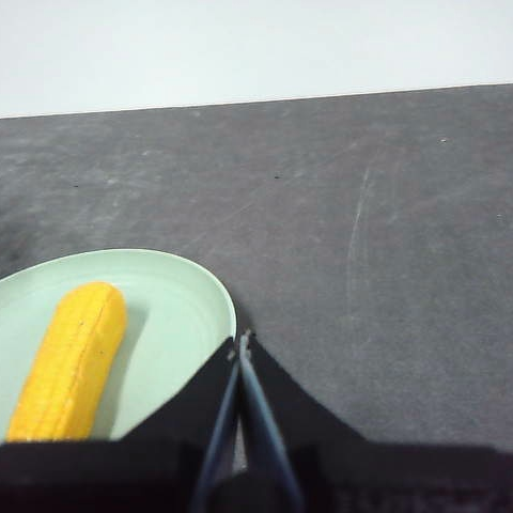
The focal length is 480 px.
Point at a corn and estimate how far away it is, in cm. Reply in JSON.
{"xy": [59, 398], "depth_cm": 23.5}
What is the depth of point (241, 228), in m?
0.431
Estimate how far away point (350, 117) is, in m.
0.653
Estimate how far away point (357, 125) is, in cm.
62.1
